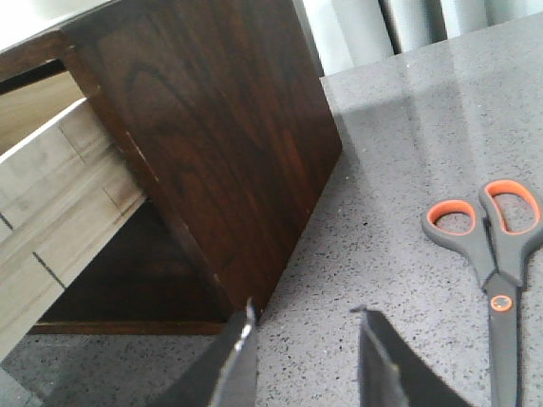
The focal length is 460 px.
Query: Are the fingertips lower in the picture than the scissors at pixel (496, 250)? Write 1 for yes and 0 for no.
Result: 1
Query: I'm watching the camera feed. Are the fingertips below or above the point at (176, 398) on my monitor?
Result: above
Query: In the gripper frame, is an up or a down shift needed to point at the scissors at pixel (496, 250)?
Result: down
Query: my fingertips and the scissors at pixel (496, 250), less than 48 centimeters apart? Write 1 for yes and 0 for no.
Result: 1
